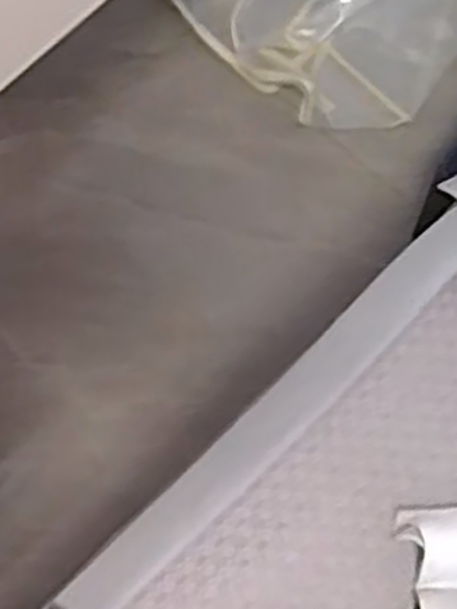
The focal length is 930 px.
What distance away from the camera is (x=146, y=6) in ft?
4.560

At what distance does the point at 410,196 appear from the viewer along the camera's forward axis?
128.7 centimetres

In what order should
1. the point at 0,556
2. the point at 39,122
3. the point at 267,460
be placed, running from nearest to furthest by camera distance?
the point at 267,460 → the point at 0,556 → the point at 39,122

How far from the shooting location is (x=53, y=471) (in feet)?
3.989

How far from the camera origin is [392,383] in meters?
0.702

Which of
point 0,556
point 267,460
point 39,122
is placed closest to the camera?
point 267,460

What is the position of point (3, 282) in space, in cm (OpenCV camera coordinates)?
(-31.1, -2.9, 127.6)

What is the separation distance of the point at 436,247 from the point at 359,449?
17.2 cm

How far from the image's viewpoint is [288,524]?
66.4 centimetres

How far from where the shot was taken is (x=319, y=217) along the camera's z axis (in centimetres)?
131.6

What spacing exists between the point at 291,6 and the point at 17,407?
2.282 feet

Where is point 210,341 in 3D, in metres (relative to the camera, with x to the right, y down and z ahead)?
(-0.025, 0.052, 1.269)

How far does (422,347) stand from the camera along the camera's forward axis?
0.712 m

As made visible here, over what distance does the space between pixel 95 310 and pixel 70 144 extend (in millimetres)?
259

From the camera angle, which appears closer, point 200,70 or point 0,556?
point 0,556

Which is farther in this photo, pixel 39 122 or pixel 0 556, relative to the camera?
pixel 39 122

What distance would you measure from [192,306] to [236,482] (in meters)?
0.631

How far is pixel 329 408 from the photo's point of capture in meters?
0.696

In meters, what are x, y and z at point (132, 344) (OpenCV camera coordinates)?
(-0.132, 0.056, 1.264)

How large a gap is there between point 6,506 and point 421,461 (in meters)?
0.700

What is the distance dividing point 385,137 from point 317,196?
125 millimetres

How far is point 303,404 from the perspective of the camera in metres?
0.700

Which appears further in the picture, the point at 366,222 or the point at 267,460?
the point at 366,222
